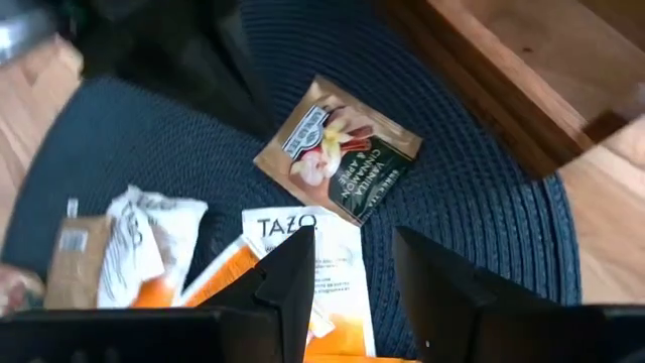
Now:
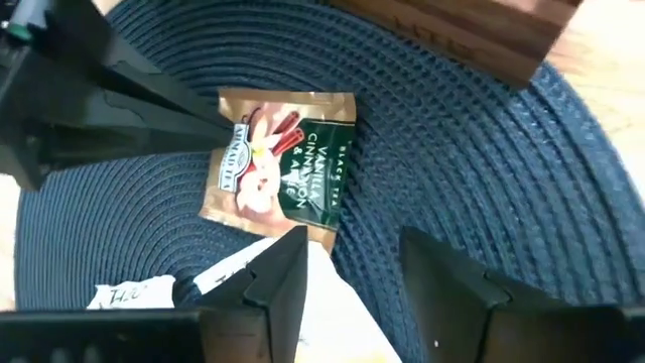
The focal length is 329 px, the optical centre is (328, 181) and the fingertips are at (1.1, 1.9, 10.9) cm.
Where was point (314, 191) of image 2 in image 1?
[359, 190]
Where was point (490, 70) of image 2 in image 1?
[520, 158]
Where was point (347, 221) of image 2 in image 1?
[373, 219]
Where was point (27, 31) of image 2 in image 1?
out of view
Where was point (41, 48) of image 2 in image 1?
out of view
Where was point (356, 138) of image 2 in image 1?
[408, 167]
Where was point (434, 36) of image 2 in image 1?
[495, 123]
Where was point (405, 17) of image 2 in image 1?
[483, 103]
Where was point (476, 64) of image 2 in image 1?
[512, 151]
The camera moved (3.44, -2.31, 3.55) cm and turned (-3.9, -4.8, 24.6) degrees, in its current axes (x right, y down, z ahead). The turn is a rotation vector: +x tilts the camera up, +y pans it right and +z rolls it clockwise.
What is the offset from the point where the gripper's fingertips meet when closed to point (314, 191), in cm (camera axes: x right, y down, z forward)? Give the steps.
Match in image 1: (359, 190)
Lens distortion: small
With the camera's turn undone = (359, 190) rotated by (3.9, 4.8, -24.6) degrees = (383, 148)
Shift in x = 383 - 314 = 69 px
Pixels from centre = 383 - 328 = 55 px
Depth = (focal length × move right - pixels from centre × move ahead) / shift = (329 × 3.44 - 55 × 3.55) / 69 = (1131.76 - 195.25) / 69 = 936.51 / 69 = 13.6 cm
Right of the camera = (x - centre x) × depth / focal length = (314 - 328) × 13.6 / 329 = -0.6 cm
Down from the camera = (y - centre y) × depth / focal length = (191 - 181) × 13.6 / 329 = 0.4 cm
From the fingertips = (right, down, depth) - fingertips = (-0.6, 0.4, 13.6) - (1.1, 1.9, 10.9) = (-1.7, -1.5, 2.7) cm
Between the fingers? no
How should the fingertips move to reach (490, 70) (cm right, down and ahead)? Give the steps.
Match in image 1: (520, 158)
Lens distortion: small
With the camera's turn undone = (520, 158) rotated by (3.9, 4.8, -24.6) degrees = (527, 45)
Shift in x = 527 - 490 = 37 px
Pixels from centre = 527 - 328 = 199 px
Depth = (focal length × move right - pixels from centre × move ahead) / shift = (329 × 3.44 - 199 × 3.55) / 37 = (1131.76 - 706.45) / 37 = 425.31 / 37 = 11.5 cm
Right of the camera = (x - centre x) × depth / focal length = (490 - 328) × 11.5 / 329 = 5.7 cm
Down from the camera = (y - centre y) × depth / focal length = (70 - 181) × 11.5 / 329 = -3.9 cm
From the fingertips = (right, down, depth) - fingertips = (5.7, -3.9, 11.5) - (1.1, 1.9, 10.9) = (4.6, -5.8, 0.6) cm
Between the fingers? no
